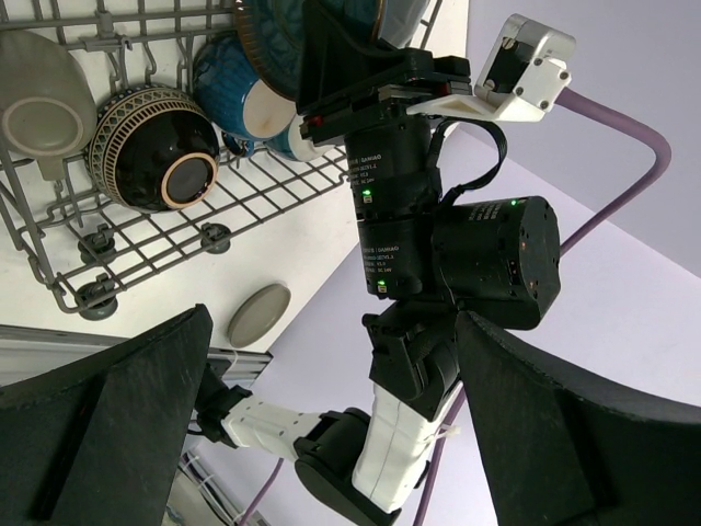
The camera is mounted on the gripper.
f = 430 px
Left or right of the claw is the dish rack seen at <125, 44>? Left
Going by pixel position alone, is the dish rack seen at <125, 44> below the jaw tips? No
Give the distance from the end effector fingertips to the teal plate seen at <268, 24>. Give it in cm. Around 27.4 centimeters
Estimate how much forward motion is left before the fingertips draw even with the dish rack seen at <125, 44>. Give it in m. Around 0.242 meters
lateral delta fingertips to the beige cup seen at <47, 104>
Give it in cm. Left 17.1 centimeters
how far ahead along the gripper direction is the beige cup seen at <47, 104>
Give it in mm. Around 145 millimeters
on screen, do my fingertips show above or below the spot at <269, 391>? Above
